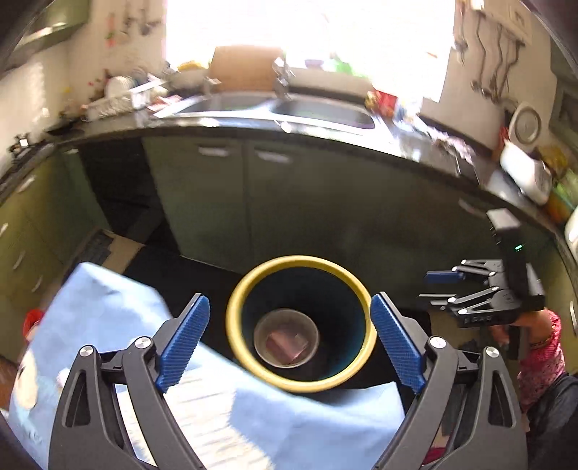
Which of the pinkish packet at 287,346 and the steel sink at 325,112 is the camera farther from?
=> The steel sink.
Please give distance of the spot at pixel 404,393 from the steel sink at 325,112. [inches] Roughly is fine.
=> 49 inches.
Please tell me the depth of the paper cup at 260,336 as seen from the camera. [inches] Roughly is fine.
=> 17 inches.
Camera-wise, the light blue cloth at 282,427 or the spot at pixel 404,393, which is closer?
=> The light blue cloth at 282,427.
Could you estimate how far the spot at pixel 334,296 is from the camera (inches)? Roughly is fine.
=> 16 inches.
